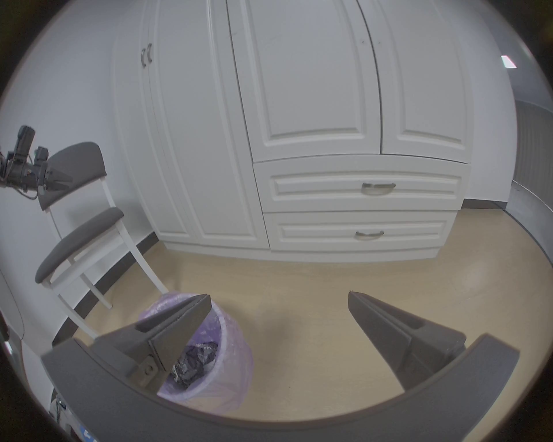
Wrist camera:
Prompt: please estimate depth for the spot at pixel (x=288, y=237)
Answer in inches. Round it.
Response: I'd estimate 23 inches.

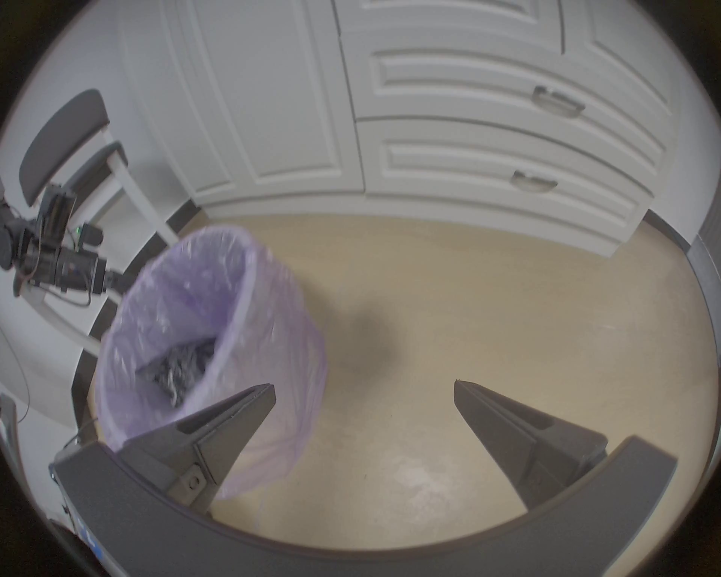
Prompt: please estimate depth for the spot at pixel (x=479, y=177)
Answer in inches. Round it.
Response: I'd estimate 14 inches.

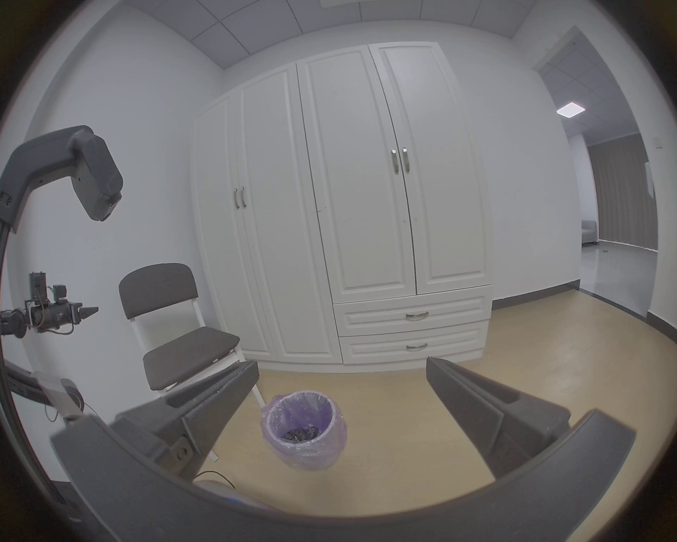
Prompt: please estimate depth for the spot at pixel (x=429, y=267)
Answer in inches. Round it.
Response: I'd estimate 30 inches.

